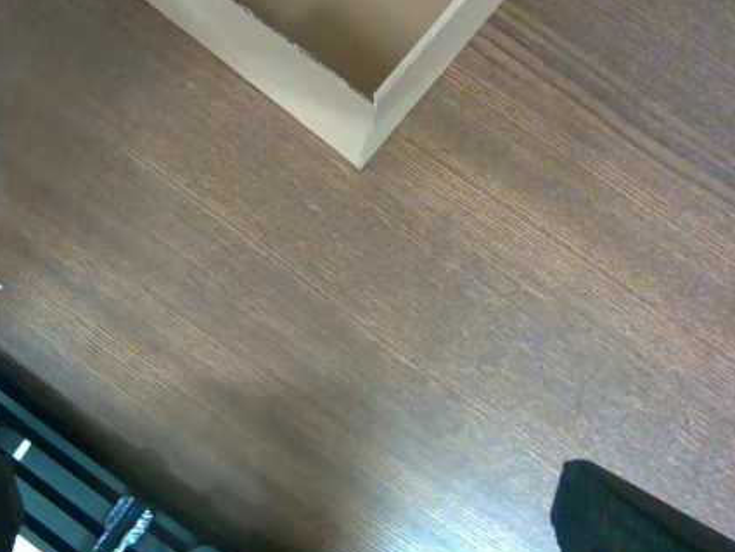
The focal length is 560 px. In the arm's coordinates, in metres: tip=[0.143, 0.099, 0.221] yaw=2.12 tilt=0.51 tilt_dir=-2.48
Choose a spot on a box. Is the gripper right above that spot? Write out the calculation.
Box: pixel (341, 37)
Spot straight below the gripper: (314, 366)
Gap right in the image ≈ 0.015 m
Gap up in the image ≈ 0.198 m
Image right, in the arm's axes = (cos(yaw), sin(yaw)) = (cos(2.12), sin(2.12)) = (-0.522, 0.853)
Image up, in the arm's axes = (-sin(yaw), cos(yaw)) = (-0.853, -0.522)
Move = gap right · image right + gap up · image up = 0.015 · (-0.522, 0.853) + 0.198 · (-0.853, -0.522) = (-0.177, -0.091) m
New position = tip + move = (0.143, 0.099) + (-0.177, -0.091) = (-0.034, 0.008) m
Length of the move = √((-0.177)² + (-0.091)²) = 0.199 m
Lined up (within 0.02 m)? 0.199 ≥ 0.02, so no
